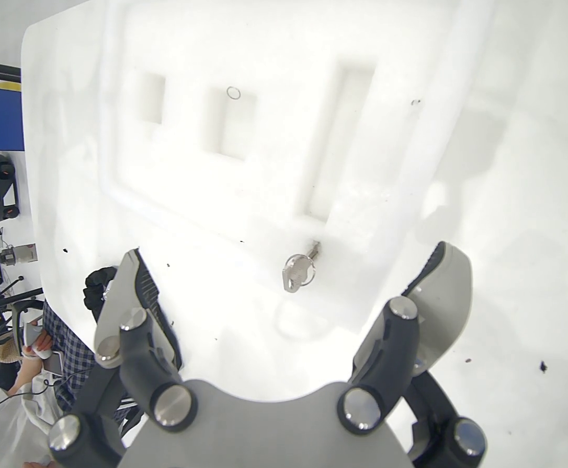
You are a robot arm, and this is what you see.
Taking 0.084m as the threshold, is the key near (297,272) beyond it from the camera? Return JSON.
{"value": true}
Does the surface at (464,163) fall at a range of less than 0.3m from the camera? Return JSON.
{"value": true}
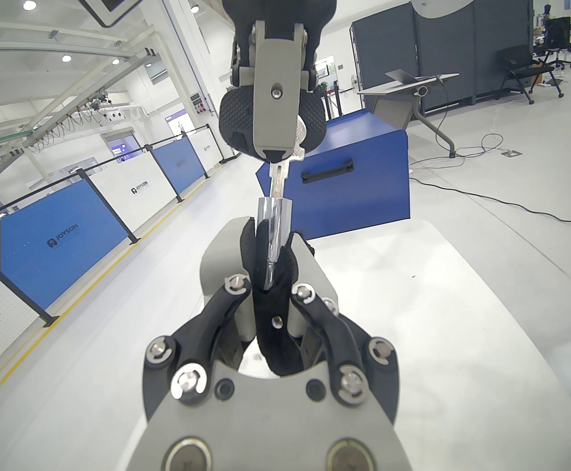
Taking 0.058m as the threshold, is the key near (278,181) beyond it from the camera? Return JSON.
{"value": true}
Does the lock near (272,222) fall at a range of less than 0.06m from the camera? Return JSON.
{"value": false}
